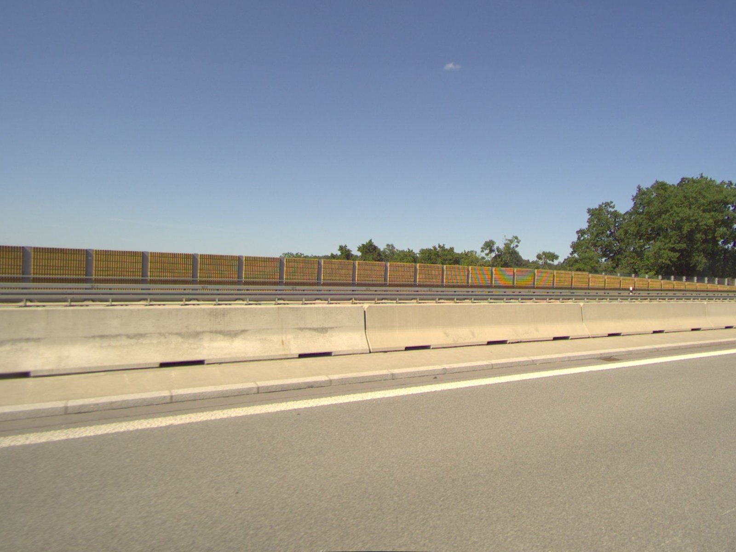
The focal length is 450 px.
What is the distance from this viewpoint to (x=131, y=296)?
19.4 m

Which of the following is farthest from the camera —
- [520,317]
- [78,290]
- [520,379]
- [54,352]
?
[78,290]

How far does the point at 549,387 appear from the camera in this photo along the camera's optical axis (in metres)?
6.18

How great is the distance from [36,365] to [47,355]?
0.15 meters

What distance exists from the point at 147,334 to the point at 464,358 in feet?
16.0

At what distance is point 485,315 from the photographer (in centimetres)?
944

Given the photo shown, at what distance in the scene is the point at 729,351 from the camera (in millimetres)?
7616

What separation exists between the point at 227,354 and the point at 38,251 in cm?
1541

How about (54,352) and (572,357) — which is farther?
(572,357)

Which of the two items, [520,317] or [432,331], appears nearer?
[432,331]

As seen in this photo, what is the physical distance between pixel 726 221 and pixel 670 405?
57720mm

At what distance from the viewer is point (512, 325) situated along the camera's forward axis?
31.9 feet

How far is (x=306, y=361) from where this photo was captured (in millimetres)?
6735

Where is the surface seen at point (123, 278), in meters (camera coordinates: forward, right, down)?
(19.15, -10.17, 0.12)

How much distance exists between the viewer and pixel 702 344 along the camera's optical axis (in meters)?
7.96

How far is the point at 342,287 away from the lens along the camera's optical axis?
24.0 metres

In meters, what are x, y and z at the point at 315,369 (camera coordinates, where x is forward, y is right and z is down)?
(6.44, -0.74, 1.27)

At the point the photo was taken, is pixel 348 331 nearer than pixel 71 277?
Yes

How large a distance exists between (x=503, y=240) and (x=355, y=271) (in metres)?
30.1

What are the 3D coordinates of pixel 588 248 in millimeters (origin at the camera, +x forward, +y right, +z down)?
(50761, 25013, -3048)

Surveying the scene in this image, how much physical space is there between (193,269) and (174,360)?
587 inches

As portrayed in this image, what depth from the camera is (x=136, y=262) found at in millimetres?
19332

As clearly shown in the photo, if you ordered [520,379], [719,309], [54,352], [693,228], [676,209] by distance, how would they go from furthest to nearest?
[693,228]
[676,209]
[719,309]
[520,379]
[54,352]
